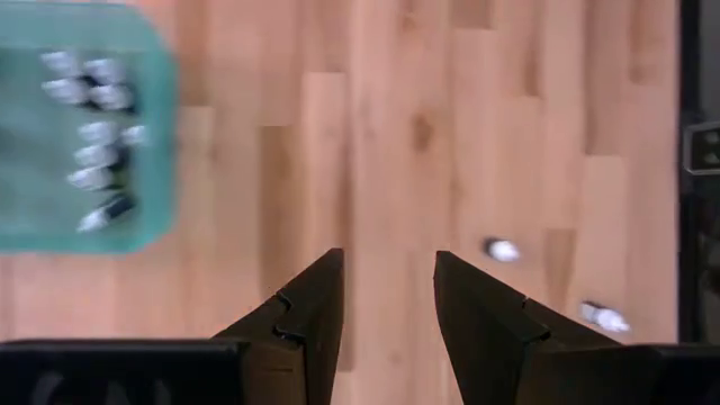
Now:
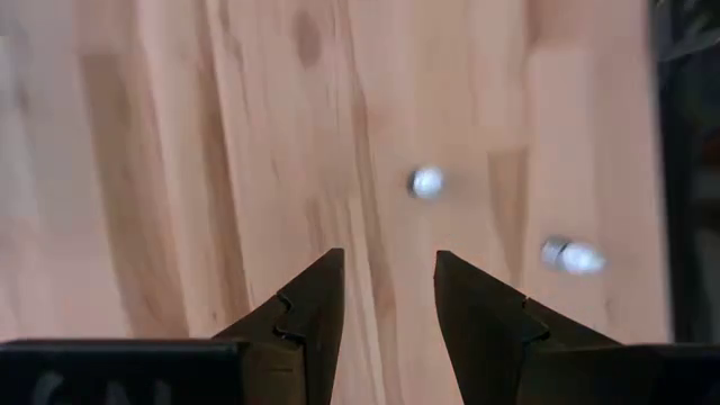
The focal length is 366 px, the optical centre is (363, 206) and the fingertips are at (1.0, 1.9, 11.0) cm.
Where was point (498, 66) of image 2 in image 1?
[561, 165]
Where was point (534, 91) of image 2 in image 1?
[586, 186]
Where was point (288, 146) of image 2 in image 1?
[398, 209]
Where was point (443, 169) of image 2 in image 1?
[511, 238]
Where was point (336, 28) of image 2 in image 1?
[445, 127]
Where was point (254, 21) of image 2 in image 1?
[386, 115]
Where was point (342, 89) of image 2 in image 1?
[443, 171]
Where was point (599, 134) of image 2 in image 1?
[633, 224]
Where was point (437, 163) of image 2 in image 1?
[506, 233]
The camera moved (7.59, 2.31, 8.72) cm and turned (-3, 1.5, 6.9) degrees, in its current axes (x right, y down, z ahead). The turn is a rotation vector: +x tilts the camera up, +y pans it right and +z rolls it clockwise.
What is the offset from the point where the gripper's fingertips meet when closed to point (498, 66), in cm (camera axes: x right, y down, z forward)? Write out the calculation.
Match in image 1: (561, 165)
Lens distortion: small
Without the rotation = (561, 165) rotated by (3, -1.5, -6.9) degrees = (543, 123)
Disparity in y = 123 - 66 = 57 px
Pixels from centre = 123 - 206 = -83 px
Depth = (focal length * move down - pixels from centre * move ahead) / disparity = (366 * 2.31 - (-83) * 8.72) / 57 = (845.46 - (-723.76)) / 57 = 1569.22 / 57 = 27.5 cm
Right of the camera ~ 10.3 cm
Down from the camera ~ -10.6 cm
Offset = (right, down, depth) - fingertips = (10.3, -10.6, 27.5) - (1.0, 1.9, 11.0) = (9.3, -12.5, 16.5) cm
Between the fingers? no
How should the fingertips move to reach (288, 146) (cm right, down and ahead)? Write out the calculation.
Match in image 1: (398, 209)
Lens distortion: small
Without the rotation = (398, 209) rotated by (3, -1.5, -6.9) degrees = (387, 186)
Disparity in x = 387 - 288 = 99 px
Pixels from centre = 387 - 363 = 24 px
Depth = (focal length * move right - pixels from centre * move ahead) / disparity = (366 * 7.59 - 24 * 8.72) / 99 = (2777.94 - 209.28) / 99 = 2568.66 / 99 = 25.9 cm
Right of the camera = (x - centre x) * depth / focal length = (288 - 363) * 25.9 / 366 = -5.3 cm
Down from the camera = (y - centre y) * depth / focal length = (146 - 206) * 25.9 / 366 = -4.2 cm
Offset = (right, down, depth) - fingertips = (-5.3, -4.2, 25.9) - (1.0, 1.9, 11.0) = (-6.3, -6.1, 14.9) cm
Between the fingers? no
